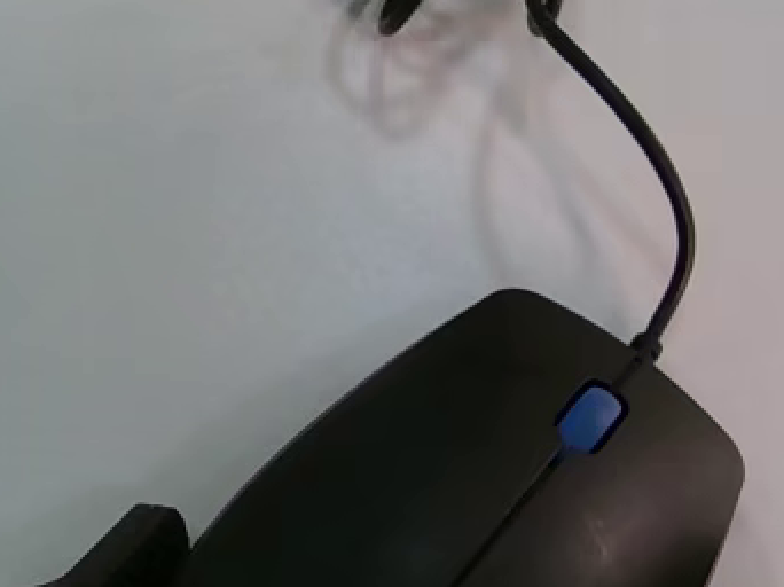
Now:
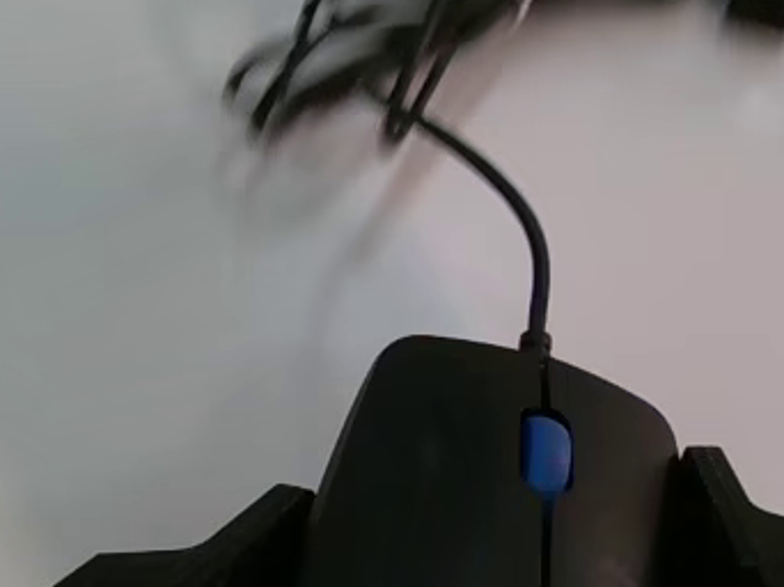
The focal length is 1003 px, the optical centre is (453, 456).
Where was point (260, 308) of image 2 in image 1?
out of view
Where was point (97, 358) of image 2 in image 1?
out of view
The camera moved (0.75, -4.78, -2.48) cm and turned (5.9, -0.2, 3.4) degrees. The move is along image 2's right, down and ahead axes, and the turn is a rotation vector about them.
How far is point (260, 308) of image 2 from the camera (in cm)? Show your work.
Same point in image 1: out of view, so can't triangulate
Estimated depth ≈ 25.4 cm
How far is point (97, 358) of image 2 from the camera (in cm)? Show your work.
Same point in image 1: out of view, so can't triangulate
Estimated depth ≈ 23.8 cm
